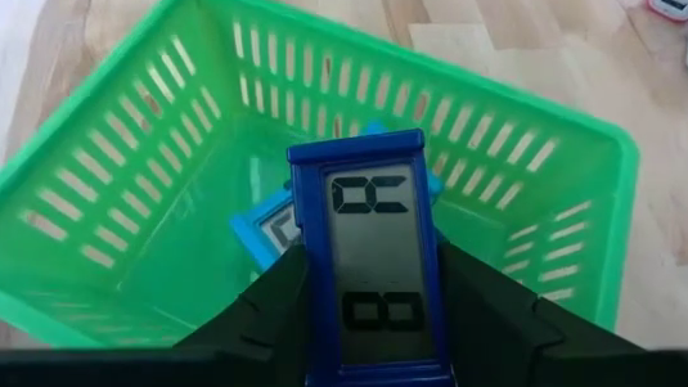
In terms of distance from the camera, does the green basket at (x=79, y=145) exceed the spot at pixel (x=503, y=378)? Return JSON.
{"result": true}
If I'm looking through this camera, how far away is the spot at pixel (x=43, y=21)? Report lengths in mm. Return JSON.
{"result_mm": 204}
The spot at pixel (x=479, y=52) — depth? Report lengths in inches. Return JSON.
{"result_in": 8.5}
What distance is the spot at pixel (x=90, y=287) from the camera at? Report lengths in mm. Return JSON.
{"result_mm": 135}
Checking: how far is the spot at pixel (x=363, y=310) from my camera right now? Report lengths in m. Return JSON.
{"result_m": 0.092}
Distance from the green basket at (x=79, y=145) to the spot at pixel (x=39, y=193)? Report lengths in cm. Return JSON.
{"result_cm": 1.7}
